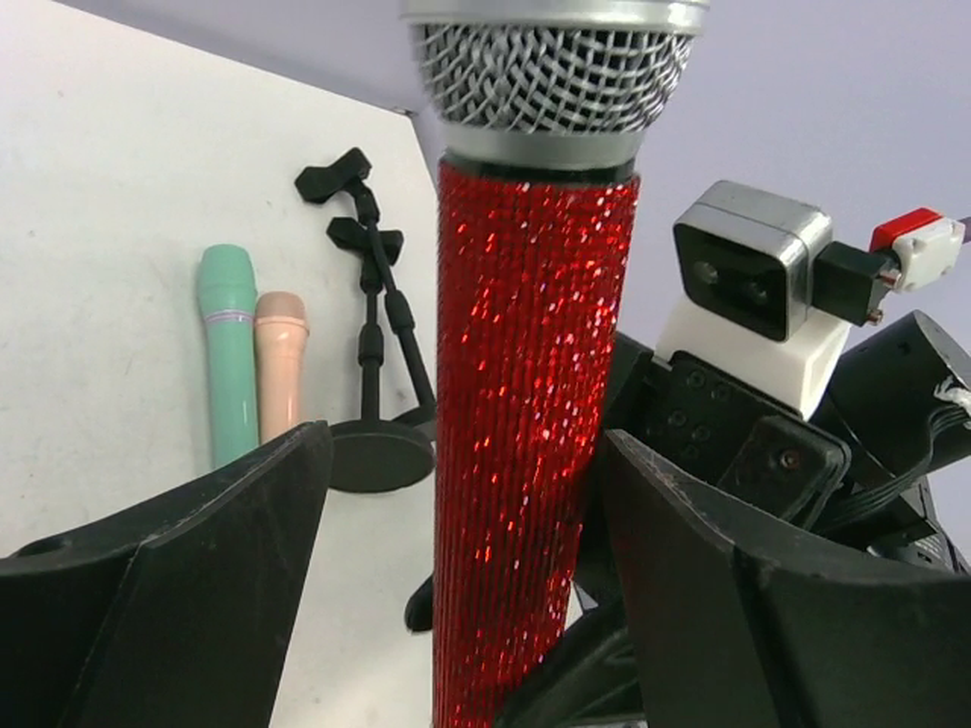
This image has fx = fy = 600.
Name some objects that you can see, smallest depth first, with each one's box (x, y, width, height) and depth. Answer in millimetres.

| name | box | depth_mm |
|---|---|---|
| green microphone | [197, 244, 62, 225] | 475 |
| black microphone stand | [296, 147, 139, 346] | 482 |
| pink microphone | [255, 291, 55, 152] | 497 |

